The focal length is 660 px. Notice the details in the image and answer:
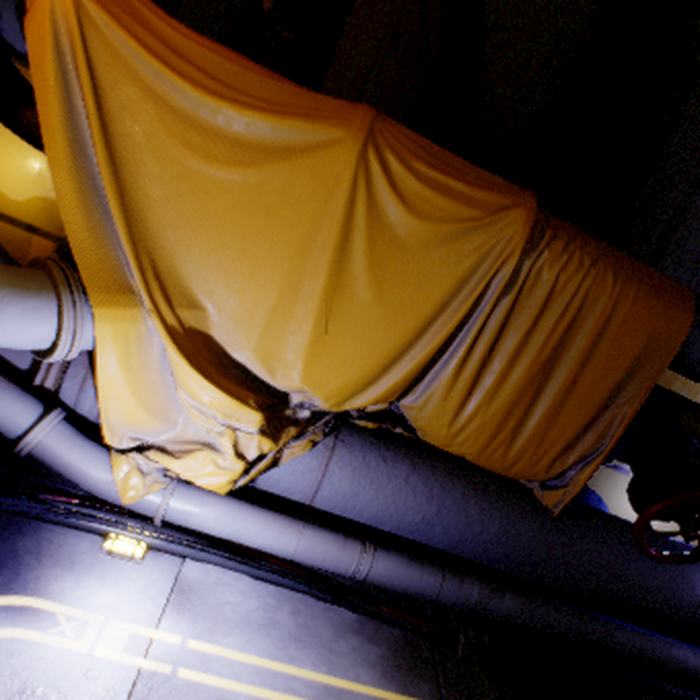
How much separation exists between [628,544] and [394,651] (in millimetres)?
1996

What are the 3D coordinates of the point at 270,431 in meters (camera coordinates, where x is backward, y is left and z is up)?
(-3.78, 0.43, -0.48)

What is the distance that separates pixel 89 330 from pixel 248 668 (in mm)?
1754

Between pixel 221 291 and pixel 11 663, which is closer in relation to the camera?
pixel 11 663

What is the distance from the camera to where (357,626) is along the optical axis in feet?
11.7

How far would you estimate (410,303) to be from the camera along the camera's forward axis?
3.76 meters

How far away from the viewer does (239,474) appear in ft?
12.1

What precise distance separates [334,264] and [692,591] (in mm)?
3444

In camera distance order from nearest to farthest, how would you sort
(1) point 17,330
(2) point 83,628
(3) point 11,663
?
(3) point 11,663
(2) point 83,628
(1) point 17,330

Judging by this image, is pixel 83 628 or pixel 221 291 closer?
pixel 83 628

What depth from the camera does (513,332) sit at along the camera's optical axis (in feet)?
12.7

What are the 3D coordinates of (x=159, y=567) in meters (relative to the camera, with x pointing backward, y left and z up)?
(-3.47, 0.99, -1.15)

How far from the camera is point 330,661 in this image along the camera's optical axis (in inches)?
127

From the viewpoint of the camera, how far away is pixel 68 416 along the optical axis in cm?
397

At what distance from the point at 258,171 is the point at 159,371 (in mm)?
1136

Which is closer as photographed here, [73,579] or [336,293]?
[73,579]

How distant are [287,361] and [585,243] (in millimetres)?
1837

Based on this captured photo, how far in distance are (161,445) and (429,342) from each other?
63.0 inches

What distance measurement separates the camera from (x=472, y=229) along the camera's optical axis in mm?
3685

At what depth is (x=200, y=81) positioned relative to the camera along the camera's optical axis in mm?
3468

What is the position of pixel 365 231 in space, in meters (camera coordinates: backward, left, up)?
(-3.66, -0.10, 0.60)

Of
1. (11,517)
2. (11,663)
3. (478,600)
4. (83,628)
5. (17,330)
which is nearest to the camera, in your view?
(11,663)

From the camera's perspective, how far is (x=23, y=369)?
12.8 ft
